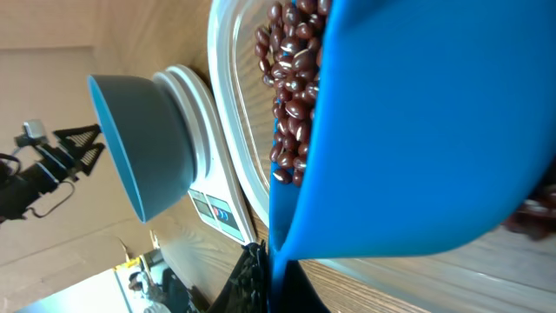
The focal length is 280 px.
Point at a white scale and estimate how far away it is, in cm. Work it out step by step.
Pixel: (215, 189)
Edges: (175, 65), (229, 237)
Apparent size = √((229 - 175)² + (237 - 65)²) = 180 px
Real size ≈ 21.5 cm
Distance from the camera = focal length · real size / apparent size = 280 · 21.5 / 180 = 33.4 cm
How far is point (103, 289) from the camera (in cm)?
287.1
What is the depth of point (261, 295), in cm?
6.2
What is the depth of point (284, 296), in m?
0.063
